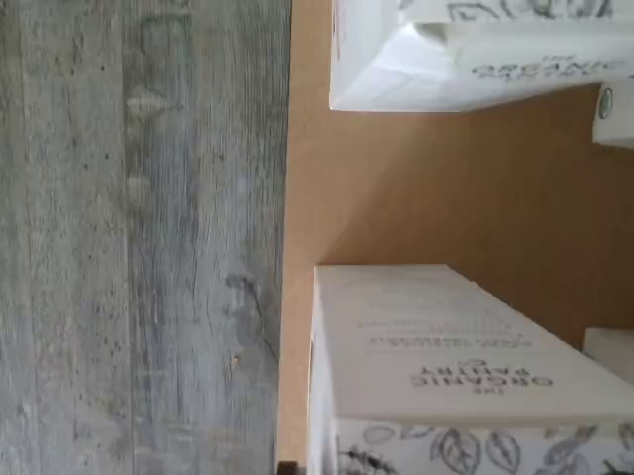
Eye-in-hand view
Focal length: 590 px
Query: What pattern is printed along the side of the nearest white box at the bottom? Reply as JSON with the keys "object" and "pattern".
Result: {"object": "white box", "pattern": "leaf drawings"}
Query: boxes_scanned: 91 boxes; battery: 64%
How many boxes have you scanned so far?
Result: I have scanned 91 boxes so far.
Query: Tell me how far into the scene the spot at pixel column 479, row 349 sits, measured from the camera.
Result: 152 mm
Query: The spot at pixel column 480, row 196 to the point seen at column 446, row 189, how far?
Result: 17 mm
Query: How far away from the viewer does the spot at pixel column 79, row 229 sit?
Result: 350 mm
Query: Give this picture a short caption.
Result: White printed boxes on a brown surface
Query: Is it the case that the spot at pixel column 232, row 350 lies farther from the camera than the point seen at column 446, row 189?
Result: yes
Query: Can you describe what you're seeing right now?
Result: I see white boxes labelled 'The Organic Pantry Co' on a plain brown surface, next to a grey wood-grain surface on the left.
